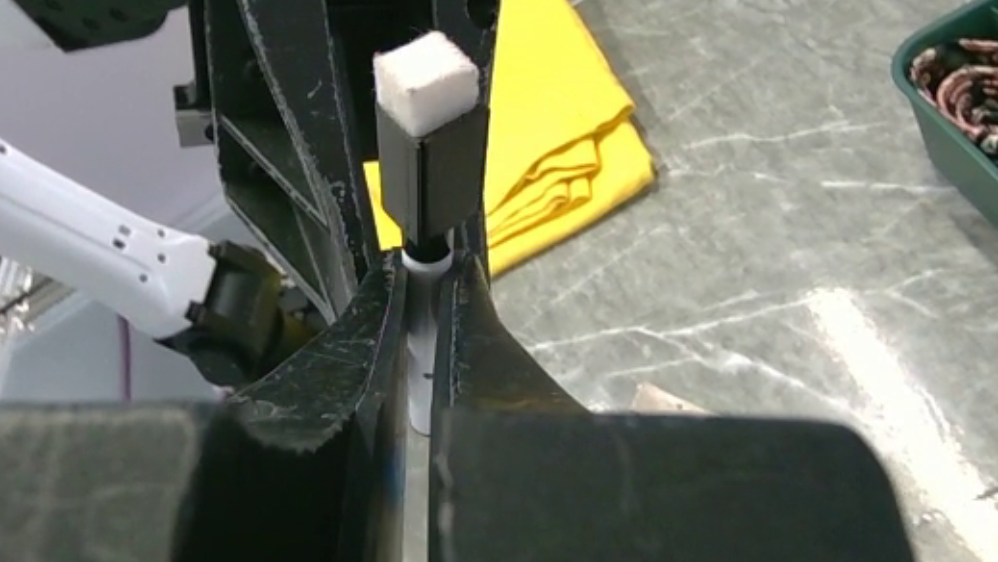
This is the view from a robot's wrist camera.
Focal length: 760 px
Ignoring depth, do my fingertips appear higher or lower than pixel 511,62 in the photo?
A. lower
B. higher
A
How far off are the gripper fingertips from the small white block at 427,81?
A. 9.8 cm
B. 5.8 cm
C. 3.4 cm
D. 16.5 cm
B
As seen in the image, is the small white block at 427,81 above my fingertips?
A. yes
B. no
A
